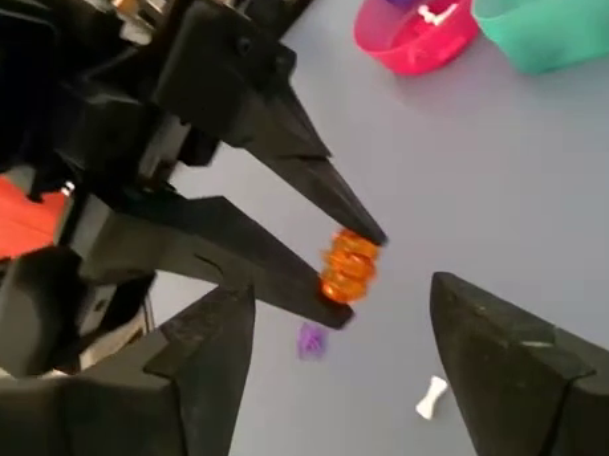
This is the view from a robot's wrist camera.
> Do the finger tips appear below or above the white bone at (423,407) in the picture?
above
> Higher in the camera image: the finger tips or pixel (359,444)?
the finger tips
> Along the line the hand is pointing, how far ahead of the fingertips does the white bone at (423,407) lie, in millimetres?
112 millimetres
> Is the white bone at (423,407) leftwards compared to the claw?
no
